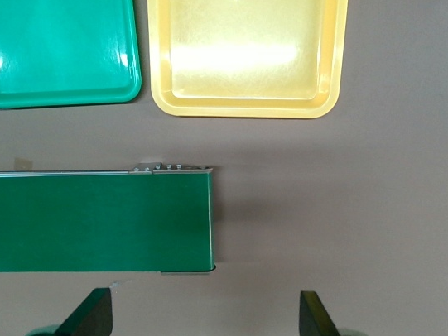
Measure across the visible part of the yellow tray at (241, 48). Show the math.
Physical size: about 26.4 cm
Opposite edges: (150, 50), (342, 50)
Apparent size = 342 - 150 = 192 px
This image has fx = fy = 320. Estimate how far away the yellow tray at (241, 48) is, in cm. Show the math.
Distance from the camera = focal length * physical size / apparent size = 320 * 26.4 / 192 = 44.0 cm
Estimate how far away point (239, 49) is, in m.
0.460
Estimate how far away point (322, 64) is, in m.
0.460
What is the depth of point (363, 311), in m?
0.568
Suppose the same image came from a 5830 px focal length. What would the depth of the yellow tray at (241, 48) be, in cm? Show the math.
Distance from the camera = focal length * physical size / apparent size = 5830 * 26.4 / 192 = 801.6 cm
